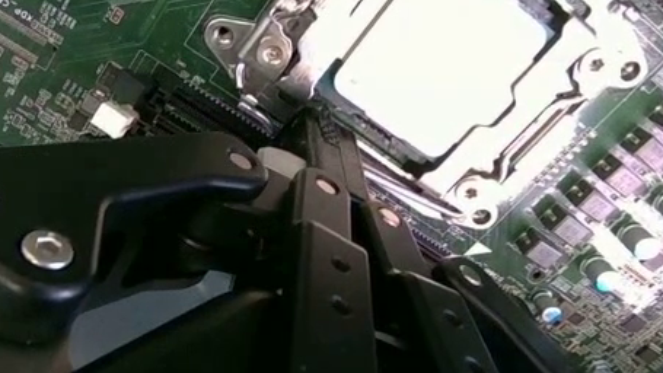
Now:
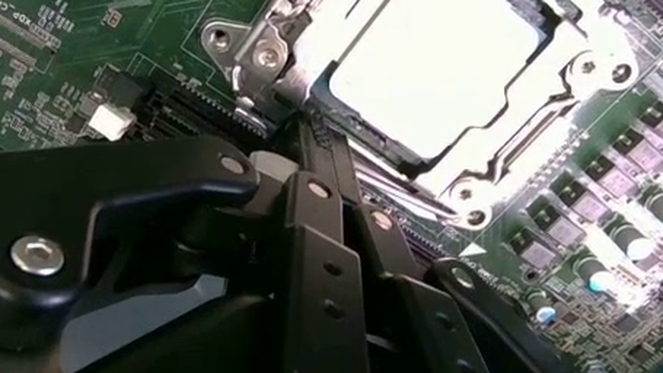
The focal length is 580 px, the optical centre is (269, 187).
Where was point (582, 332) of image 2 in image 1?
[588, 333]
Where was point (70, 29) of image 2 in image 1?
[72, 26]
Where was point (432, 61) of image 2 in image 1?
[438, 59]
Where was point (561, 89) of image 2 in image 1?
[569, 87]
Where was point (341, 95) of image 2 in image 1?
[346, 93]
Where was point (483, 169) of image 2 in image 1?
[488, 168]
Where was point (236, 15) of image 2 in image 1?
[240, 11]
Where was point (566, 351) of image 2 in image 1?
[571, 352]
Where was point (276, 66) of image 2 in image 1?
[280, 63]
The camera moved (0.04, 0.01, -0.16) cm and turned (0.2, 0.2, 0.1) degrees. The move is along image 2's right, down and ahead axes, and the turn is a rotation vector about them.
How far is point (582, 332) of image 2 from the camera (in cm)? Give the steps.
In image 1: (588, 333)
Lens distortion: small
With the camera's turn undone = (588, 333) rotated by (-0.2, -0.2, -0.1) degrees = (586, 334)
Shift in x = 586 − 582 = 4 px, too small to triangulate
Estimated depth ≈ 20.3 cm
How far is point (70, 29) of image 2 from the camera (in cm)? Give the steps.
In image 1: (72, 26)
Lens distortion: small
With the camera's turn undone = (72, 26) rotated by (-0.2, -0.2, -0.1) degrees = (70, 28)
Shift in y = 28 − 29 = -1 px, too small to triangulate
Estimated depth ≈ 15.1 cm
